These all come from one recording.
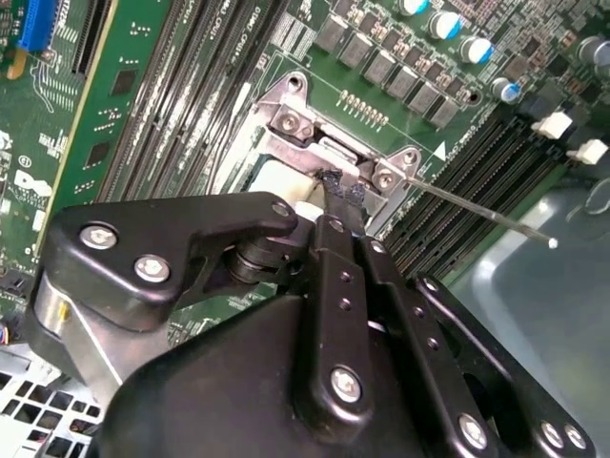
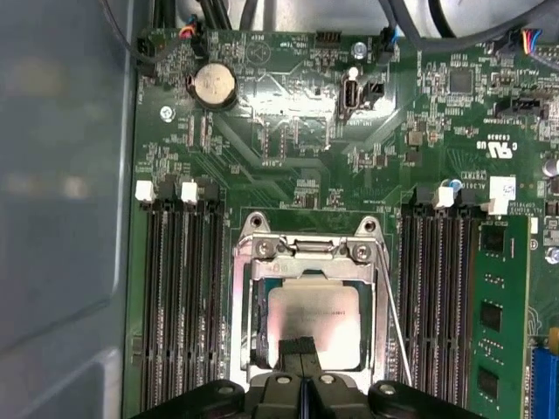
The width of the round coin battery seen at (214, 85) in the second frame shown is 25mm.
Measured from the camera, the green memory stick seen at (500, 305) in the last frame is 148mm away.
